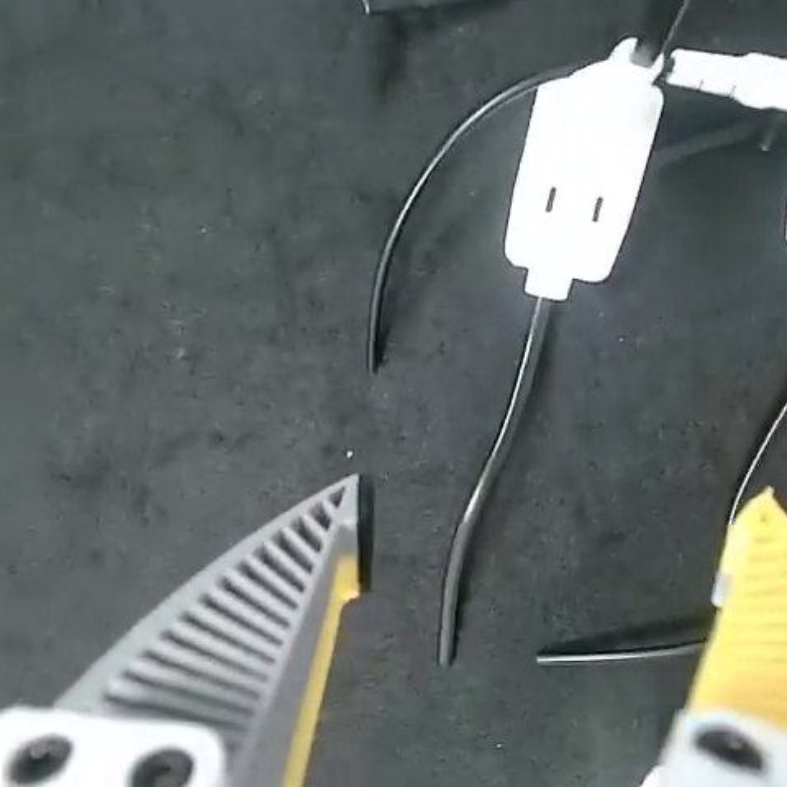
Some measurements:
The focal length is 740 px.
Compute the real length of the slotted socket @ (577, 164). Roughly is fine.
Answer: 6 centimetres
How wide should I open the fingers to get around the slotted socket @ (577, 164)? Roughly is fine.
Answer: 3 centimetres
What's the depth of the slotted socket @ (577, 164) in this frame? Roughly is fine.
Answer: 18 centimetres
